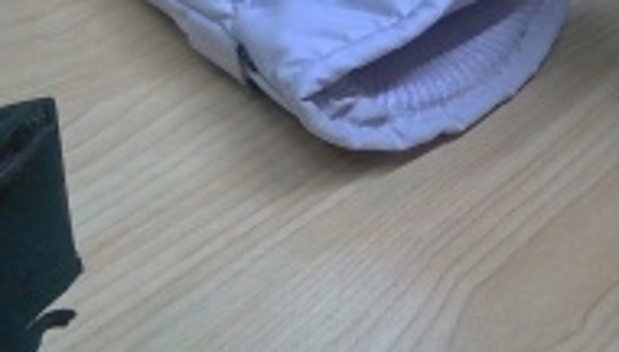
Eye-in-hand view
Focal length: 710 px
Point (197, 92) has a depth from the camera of 220mm.
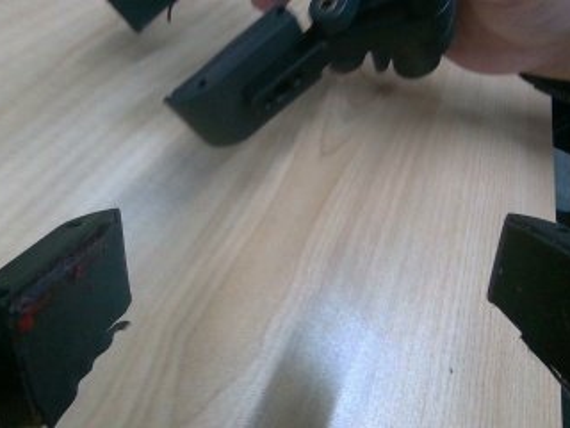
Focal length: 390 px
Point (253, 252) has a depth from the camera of 151mm.
